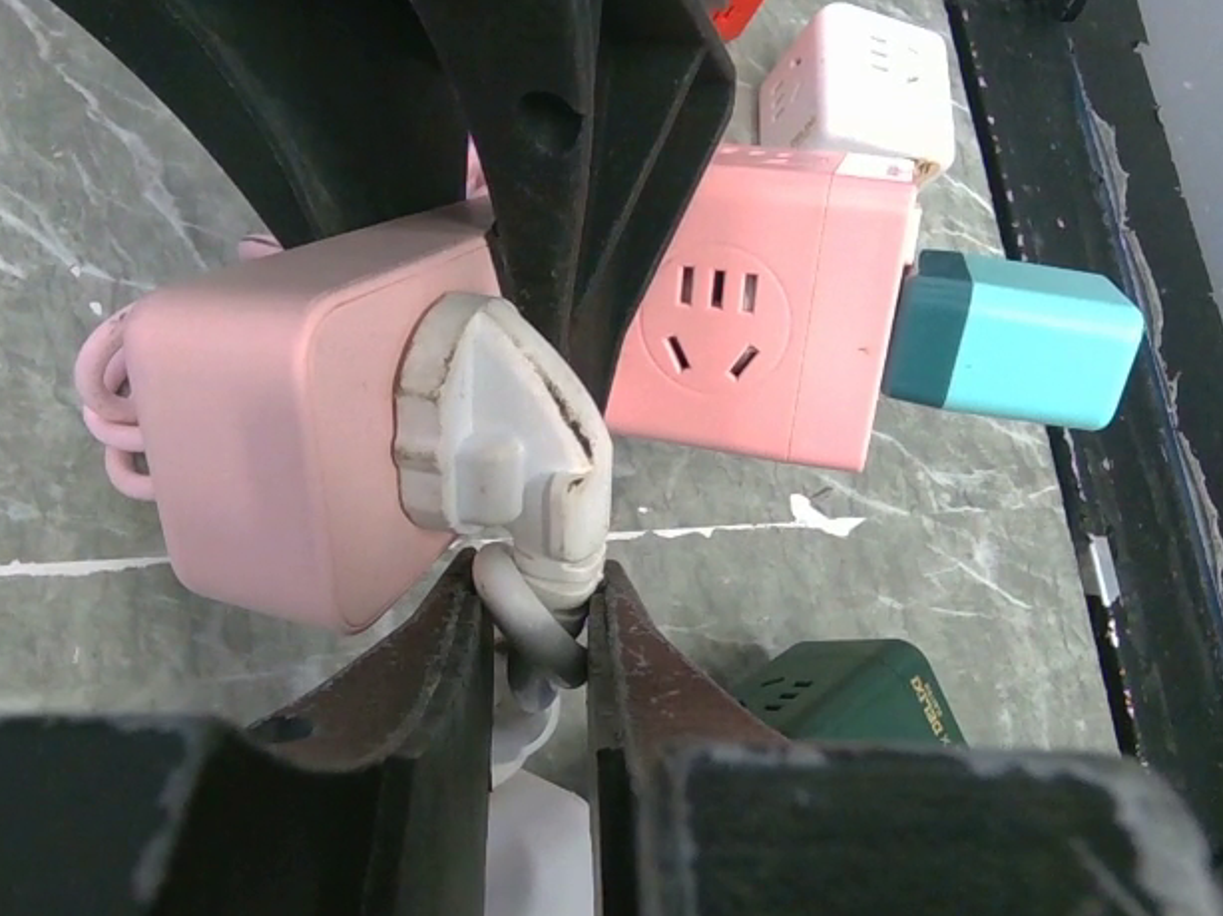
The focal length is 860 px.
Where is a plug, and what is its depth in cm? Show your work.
Position in the image: (855, 90)
Edges: (773, 66), (953, 111)
Size in the image = sqrt((953 - 773)^2 + (111 - 66)^2) = 186 px
Physical size ≈ 7.2 cm
Distance from the camera = focal length * physical size / size in the image = 860 * 7.2 / 186 = 33.3 cm
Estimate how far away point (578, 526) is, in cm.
11.4
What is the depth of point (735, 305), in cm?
17.1
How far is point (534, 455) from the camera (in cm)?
11.2
